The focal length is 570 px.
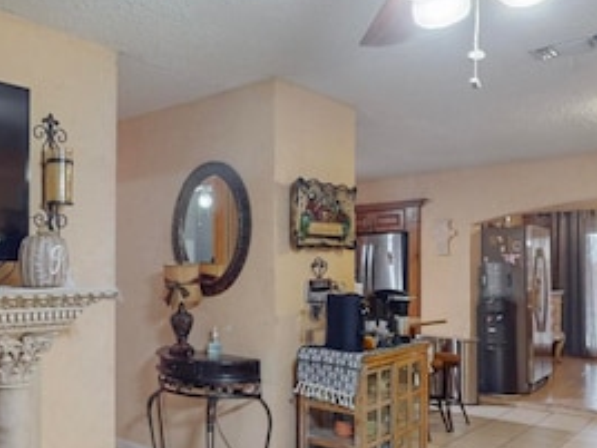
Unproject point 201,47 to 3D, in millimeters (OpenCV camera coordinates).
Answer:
(-494, -860, 2862)

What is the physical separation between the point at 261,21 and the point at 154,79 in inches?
39.5

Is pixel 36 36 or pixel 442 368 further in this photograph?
pixel 442 368

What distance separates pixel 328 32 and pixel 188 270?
158cm

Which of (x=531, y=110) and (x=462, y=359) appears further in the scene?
(x=462, y=359)

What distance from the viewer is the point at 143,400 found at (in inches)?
151

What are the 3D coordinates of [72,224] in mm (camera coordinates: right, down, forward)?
(-1086, 7, 2640)

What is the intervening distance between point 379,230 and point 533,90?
3027 millimetres

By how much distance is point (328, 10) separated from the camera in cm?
247

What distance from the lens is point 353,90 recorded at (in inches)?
141

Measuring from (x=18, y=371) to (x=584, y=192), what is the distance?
4.86 meters

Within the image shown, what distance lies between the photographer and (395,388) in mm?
3310

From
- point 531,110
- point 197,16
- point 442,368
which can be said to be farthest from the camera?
point 442,368

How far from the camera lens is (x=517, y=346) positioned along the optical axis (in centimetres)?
598

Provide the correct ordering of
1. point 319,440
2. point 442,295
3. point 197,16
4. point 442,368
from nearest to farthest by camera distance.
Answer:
point 197,16 < point 319,440 < point 442,368 < point 442,295

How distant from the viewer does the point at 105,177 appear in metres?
2.78

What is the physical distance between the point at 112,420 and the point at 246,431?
3.00 ft

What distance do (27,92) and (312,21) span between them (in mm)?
1254

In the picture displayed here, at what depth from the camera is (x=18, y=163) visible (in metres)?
2.30

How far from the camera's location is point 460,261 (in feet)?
19.1

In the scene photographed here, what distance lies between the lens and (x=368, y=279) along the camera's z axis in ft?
20.6

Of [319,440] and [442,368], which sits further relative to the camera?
[442,368]

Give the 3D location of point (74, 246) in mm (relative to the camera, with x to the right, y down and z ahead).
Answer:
(-1079, 114, 2642)
